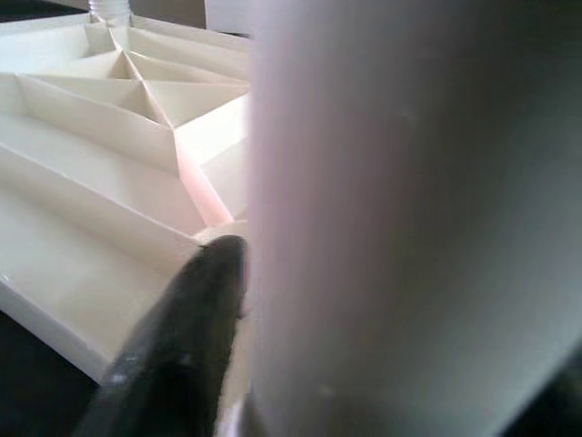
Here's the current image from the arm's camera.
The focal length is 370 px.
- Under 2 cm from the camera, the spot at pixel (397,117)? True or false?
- False
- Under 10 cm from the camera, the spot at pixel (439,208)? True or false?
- True
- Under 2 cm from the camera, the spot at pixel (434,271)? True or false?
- False
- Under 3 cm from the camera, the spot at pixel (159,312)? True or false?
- False
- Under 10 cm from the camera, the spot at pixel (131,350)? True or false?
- True
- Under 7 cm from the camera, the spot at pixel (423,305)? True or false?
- True
